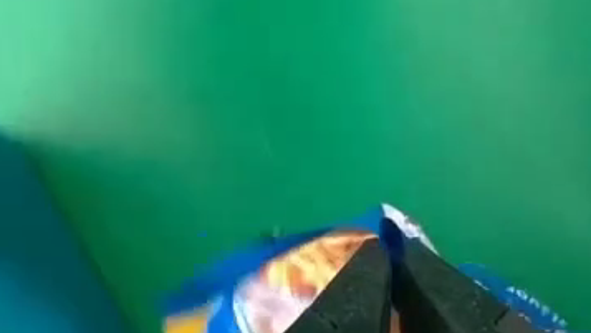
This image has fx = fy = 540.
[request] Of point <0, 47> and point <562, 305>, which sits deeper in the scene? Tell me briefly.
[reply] Of point <0, 47> and point <562, 305>, the one with the larger depth is point <0, 47>.
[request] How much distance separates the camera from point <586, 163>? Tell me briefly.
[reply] The camera is separated from point <586, 163> by 0.16 m.
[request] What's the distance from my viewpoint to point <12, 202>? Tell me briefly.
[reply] Point <12, 202> lies at roughly 0.21 m from the camera.
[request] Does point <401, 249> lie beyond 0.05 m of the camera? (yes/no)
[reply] yes
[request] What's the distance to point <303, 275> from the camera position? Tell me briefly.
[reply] The distance between the lens and point <303, 275> is 0.13 m.
